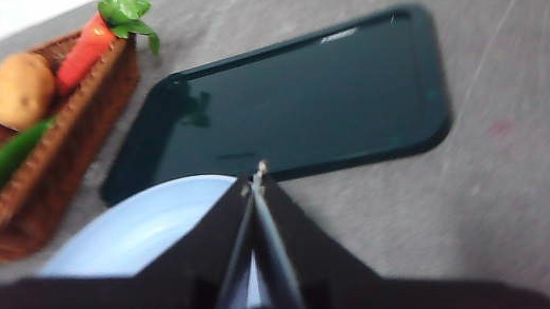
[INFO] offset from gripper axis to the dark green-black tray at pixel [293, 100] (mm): 31 right; 64 down
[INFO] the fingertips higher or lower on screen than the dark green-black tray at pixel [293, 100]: lower
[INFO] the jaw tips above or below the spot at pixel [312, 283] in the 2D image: above
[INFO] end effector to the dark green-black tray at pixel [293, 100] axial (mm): 221
